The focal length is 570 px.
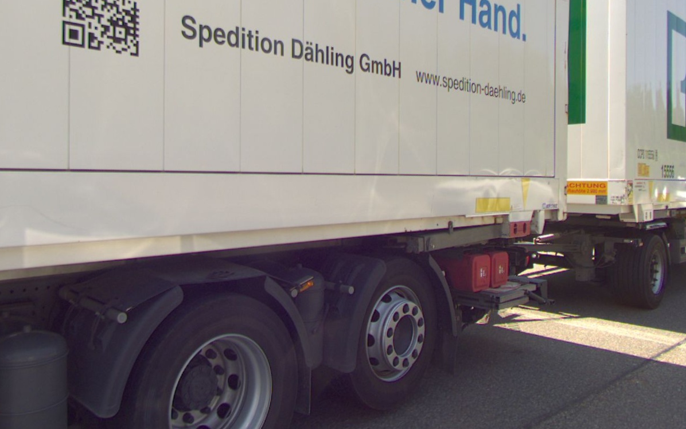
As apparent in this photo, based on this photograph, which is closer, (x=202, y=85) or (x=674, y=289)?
(x=202, y=85)

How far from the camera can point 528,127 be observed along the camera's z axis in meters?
4.70

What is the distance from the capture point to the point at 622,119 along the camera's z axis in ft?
21.5

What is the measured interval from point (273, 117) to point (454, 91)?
1651mm

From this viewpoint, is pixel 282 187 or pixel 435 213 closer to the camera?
pixel 282 187

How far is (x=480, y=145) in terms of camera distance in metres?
4.18

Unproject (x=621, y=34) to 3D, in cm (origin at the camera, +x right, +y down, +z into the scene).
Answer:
(298, -188, 649)

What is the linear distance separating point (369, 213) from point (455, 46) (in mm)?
1370

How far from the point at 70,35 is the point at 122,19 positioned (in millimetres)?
228

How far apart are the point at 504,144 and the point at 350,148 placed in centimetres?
173

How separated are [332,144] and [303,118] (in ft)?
0.79

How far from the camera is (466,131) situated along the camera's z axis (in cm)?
405

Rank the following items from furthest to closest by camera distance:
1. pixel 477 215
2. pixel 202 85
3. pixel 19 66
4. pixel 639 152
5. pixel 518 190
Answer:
1. pixel 639 152
2. pixel 518 190
3. pixel 477 215
4. pixel 202 85
5. pixel 19 66

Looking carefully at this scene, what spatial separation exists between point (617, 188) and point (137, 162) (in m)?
5.78

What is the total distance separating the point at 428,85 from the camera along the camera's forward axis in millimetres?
3715

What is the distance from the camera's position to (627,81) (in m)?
6.49

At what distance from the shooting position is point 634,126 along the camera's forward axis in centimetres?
653

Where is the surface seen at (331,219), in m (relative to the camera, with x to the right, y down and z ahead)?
(-0.07, 0.03, 3.10)

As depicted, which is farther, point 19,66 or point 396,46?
point 396,46

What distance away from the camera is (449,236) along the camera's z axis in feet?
13.2

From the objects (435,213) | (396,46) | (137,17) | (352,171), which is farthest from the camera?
(435,213)

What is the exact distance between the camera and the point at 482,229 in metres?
4.36

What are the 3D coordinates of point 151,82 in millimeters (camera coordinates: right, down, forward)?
(-791, -522, 2250)
